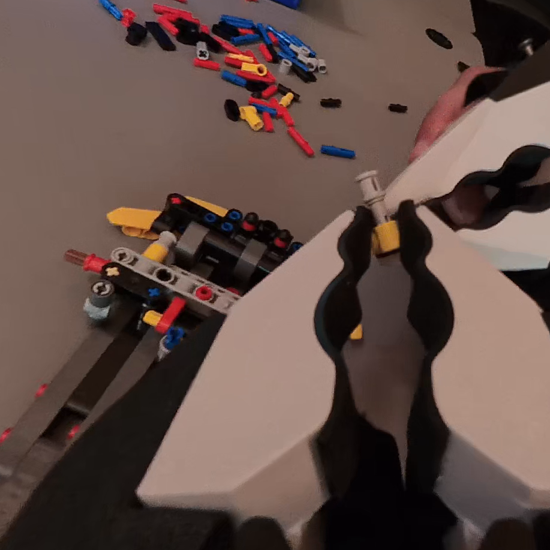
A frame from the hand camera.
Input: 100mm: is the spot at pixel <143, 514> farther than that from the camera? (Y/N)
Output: N
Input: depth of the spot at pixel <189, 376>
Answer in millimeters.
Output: 88
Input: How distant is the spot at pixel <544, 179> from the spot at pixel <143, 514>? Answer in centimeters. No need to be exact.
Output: 19
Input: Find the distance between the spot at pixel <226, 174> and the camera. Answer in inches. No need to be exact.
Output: 11
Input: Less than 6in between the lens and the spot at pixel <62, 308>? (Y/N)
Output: N
